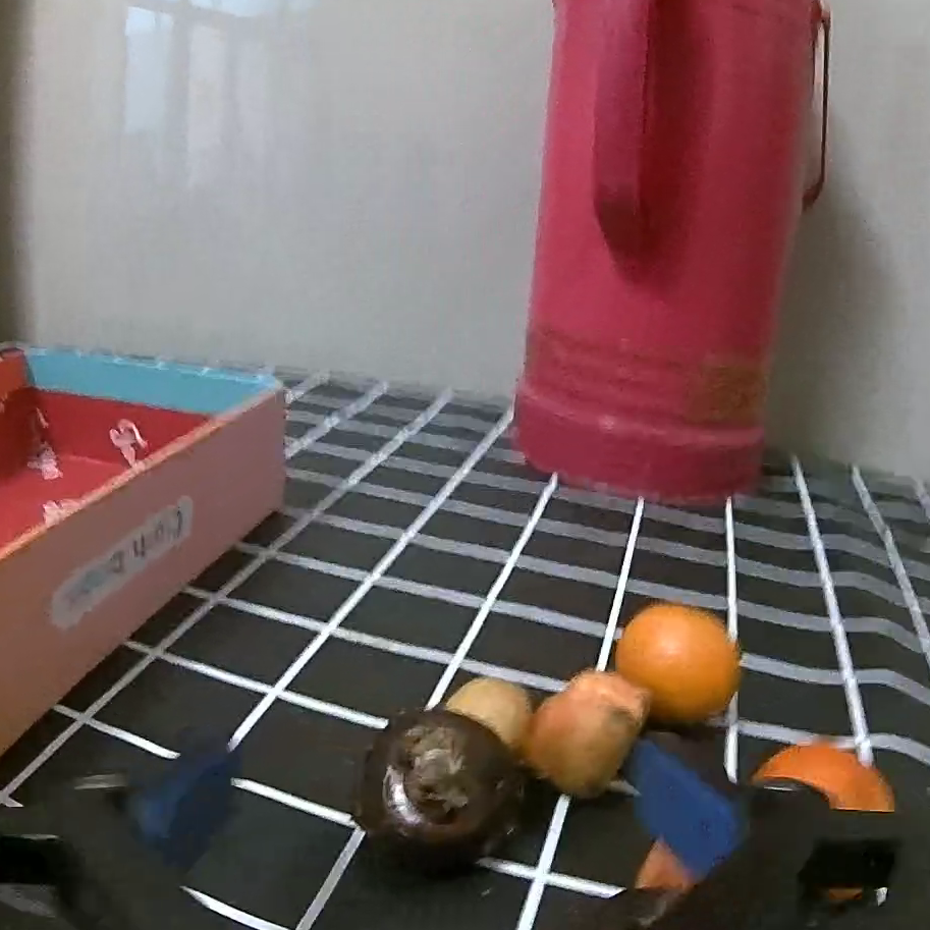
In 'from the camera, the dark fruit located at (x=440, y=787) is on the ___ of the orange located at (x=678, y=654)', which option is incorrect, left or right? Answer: right
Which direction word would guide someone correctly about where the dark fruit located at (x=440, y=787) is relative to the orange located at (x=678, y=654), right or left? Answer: left
